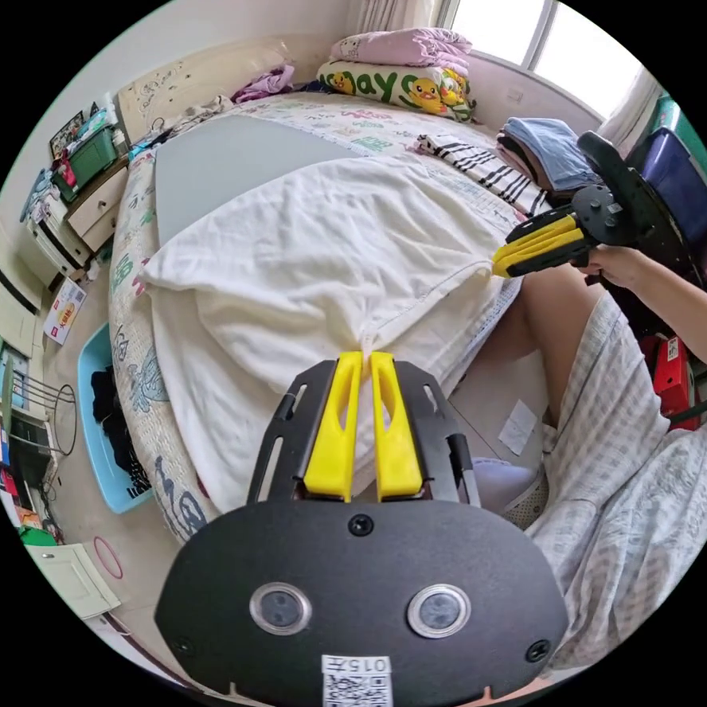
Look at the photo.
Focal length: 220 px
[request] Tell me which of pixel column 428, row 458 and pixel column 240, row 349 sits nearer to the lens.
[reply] Pixel column 428, row 458
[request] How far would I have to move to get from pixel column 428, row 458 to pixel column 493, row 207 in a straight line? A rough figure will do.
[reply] 545 mm
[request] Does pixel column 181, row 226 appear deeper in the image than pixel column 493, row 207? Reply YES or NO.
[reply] NO
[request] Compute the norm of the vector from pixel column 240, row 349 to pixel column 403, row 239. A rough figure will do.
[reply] 218 mm
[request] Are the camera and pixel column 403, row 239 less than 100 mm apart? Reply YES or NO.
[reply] NO
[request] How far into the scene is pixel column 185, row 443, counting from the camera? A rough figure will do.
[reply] 171 mm
